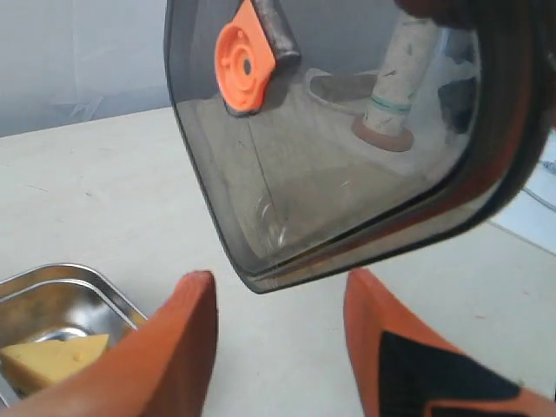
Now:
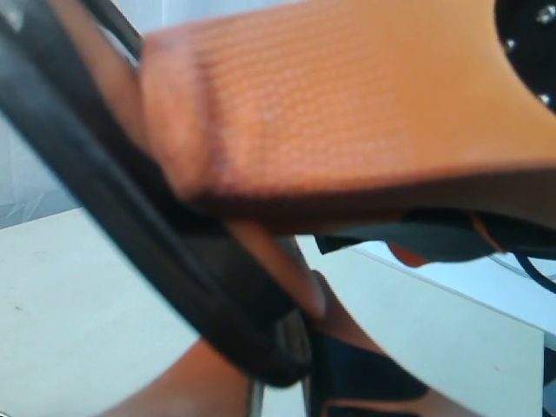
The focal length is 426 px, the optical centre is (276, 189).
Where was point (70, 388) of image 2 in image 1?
[139, 263]
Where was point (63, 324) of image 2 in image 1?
[129, 212]
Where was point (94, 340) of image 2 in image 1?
[156, 228]
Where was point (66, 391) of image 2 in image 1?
[135, 265]
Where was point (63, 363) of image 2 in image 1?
[132, 243]
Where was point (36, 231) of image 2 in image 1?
[97, 131]
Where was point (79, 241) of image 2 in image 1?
[137, 143]
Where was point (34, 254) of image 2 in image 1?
[97, 150]
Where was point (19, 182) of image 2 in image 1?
[82, 82]
